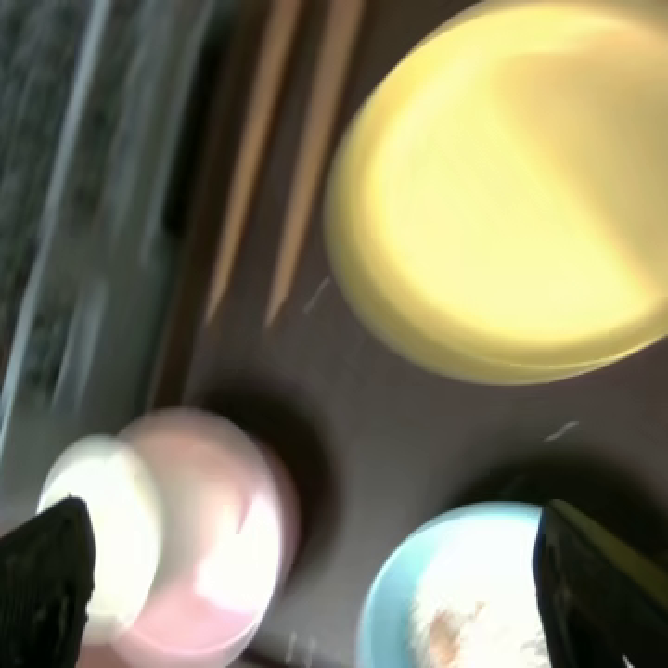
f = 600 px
the yellow plate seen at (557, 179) approach depth from the fingertips - 22.4 cm
Cam view up-or-down from the gripper's centerline for the yellow plate - up
sideways alignment to the yellow plate - right: 12.0 cm
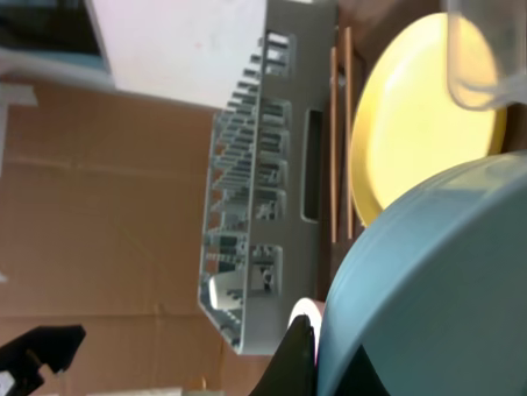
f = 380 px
the yellow plate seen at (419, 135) approach depth from the fingertips - 24.0 cm
sideways alignment to the yellow plate - right: 8.4 cm
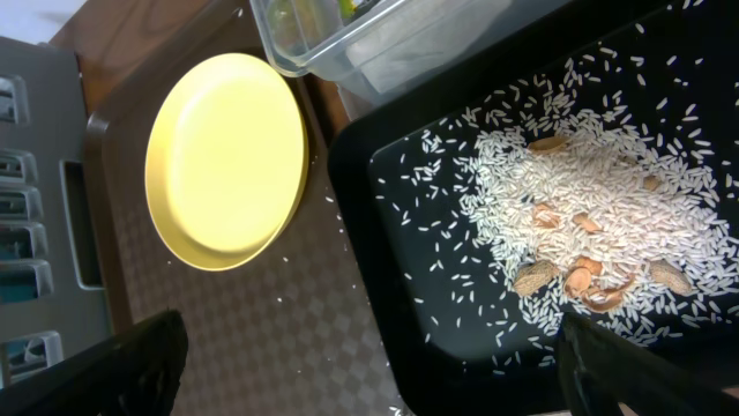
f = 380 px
the yellow plate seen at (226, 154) approach depth from the fingertips - 24.8 cm
sideways alignment to the yellow plate - left: 12.5 cm
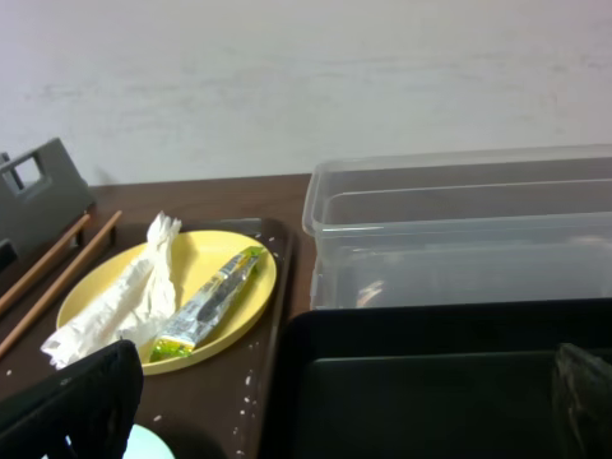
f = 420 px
the yellow plate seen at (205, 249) approach depth from the fingertips - 30.3 cm
sideways alignment to the yellow plate - left: 13.8 cm
